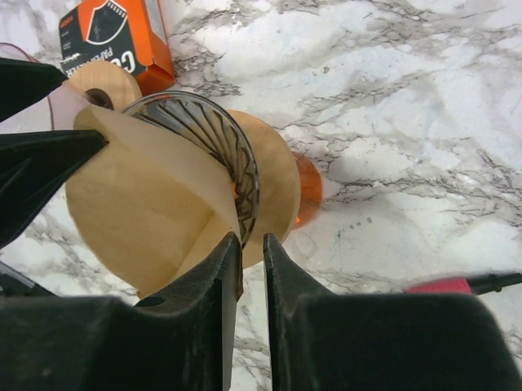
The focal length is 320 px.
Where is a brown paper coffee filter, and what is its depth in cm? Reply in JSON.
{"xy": [151, 201], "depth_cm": 17.1}
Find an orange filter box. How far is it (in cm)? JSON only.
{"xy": [118, 32], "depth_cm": 38.9}
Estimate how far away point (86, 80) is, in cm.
34.0
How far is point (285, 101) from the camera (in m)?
0.363
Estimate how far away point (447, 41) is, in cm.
29.6
